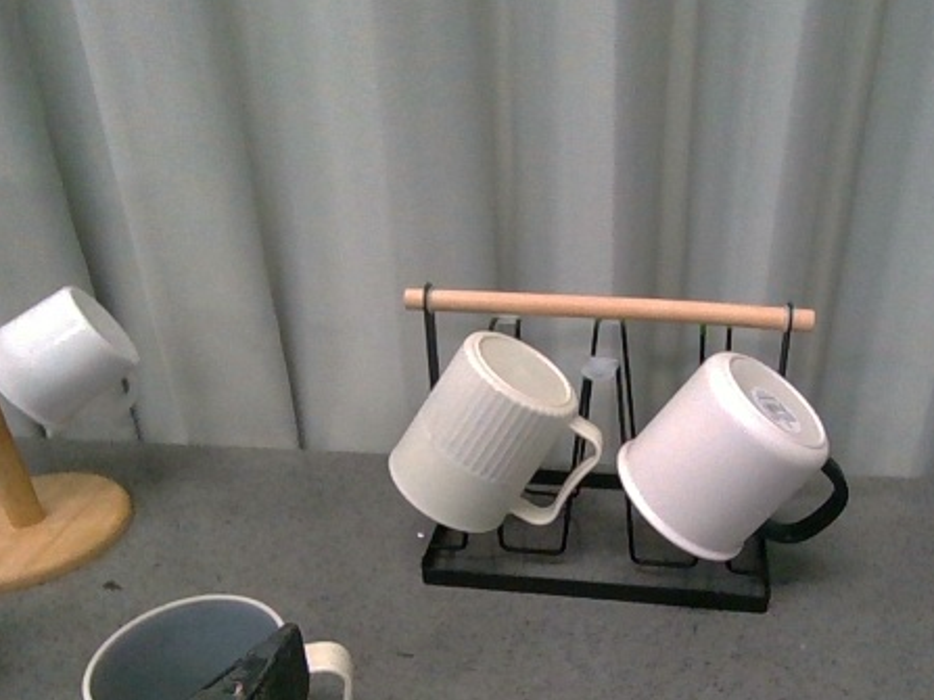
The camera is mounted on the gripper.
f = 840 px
[request] Should a planner that only sees the left half of the picture be able to grasp the wooden mug tree?
[reply] yes
[request] Is the wooden mug tree closest to the left or right edge of the photo?
[reply] left
